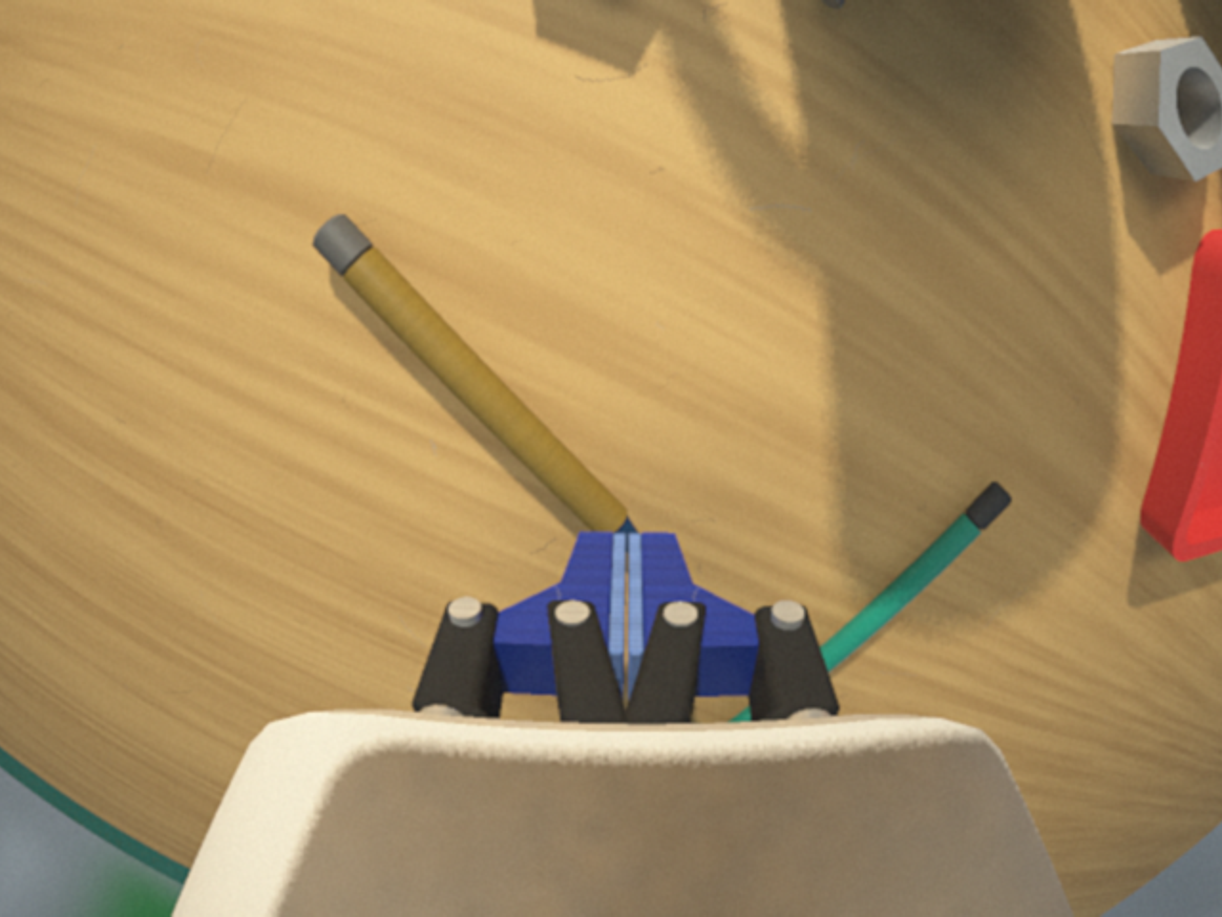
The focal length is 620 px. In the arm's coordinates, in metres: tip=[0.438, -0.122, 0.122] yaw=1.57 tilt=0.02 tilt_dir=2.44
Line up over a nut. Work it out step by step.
Nut: at (1156, 113)
Going straight down, the gripper lands at: (626, 461)
Gap right in the image ≈ 0.115 m
Gap up in the image ≈ 0.095 m
Image right, in the arm's axes = (cos(yaw), sin(yaw)) = (cos(1.57), sin(1.57)) = (0.001, 1.000)
Image up, in the arm's axes = (-sin(yaw), cos(yaw)) = (-1.000, 0.001)
Move = gap right × image right + gap up × image up = 0.115 × (0.001, 1.000) + 0.095 × (-1.000, 0.001) = (-0.095, 0.115) m
Target = tip + move = (0.438, -0.122) + (-0.095, 0.115) = (0.343, -0.007) m
Length of the move = √((-0.095)² + 0.115²) = 0.149 m
Already lined up (within 0.02 m)? 0.149 ≥ 0.02, so no
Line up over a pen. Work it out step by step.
Pen: at (468, 375)
Going straight down, the gripper lands at: (626, 461)
Gap right in the image ≈ -0.033 m
Gap up in the image ≈ 0.024 m
Image right, in the arm's axes = (cos(yaw), sin(yaw)) = (cos(1.57), sin(1.57)) = (0.001, 1.000)
Image up, in the arm's axes = (-sin(yaw), cos(yaw)) = (-1.000, 0.001)
Move = gap right × image right + gap up × image up = -0.033 × (0.001, 1.000) + 0.024 × (-1.000, 0.001) = (-0.024, -0.033) m
Target = tip + move = (0.438, -0.122) + (-0.024, -0.033) = (0.414, -0.155) m
Length of the move = √((-0.024)² + (-0.033)²) = 0.041 m
Already lined up (within 0.02 m)? 0.041 ≥ 0.02, so no
